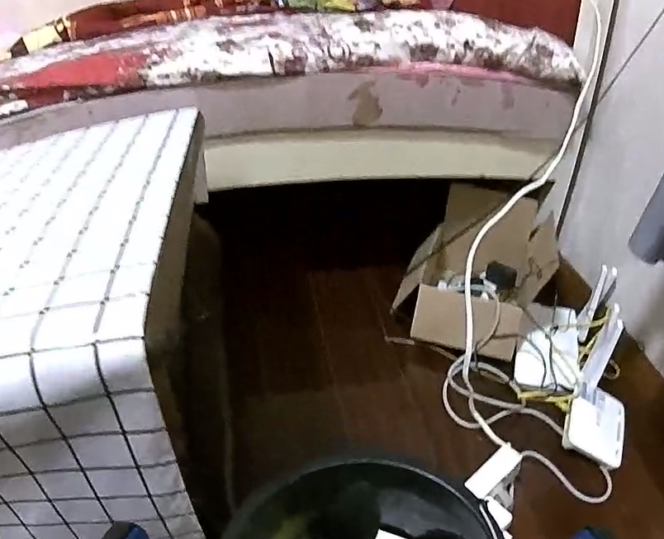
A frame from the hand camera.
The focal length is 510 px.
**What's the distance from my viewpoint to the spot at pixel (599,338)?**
In this image, the depth of the spot at pixel (599,338) is roughly 79.2 cm.

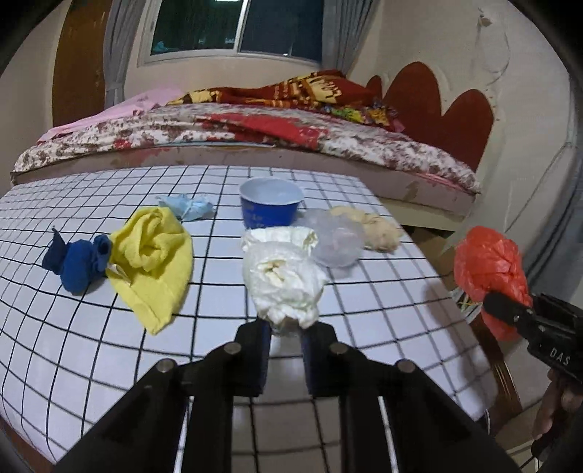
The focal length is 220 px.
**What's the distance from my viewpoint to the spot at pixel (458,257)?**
In this image, the depth of the spot at pixel (458,257) is roughly 15.7 cm.

